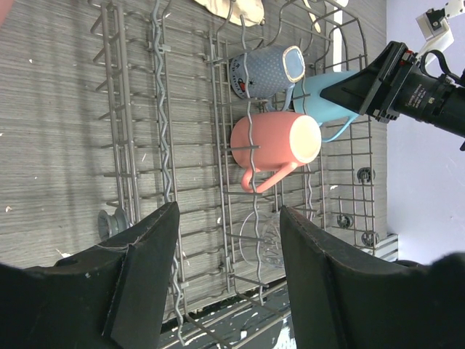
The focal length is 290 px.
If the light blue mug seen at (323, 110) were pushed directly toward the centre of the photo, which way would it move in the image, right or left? left
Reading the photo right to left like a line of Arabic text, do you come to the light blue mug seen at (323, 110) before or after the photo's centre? before
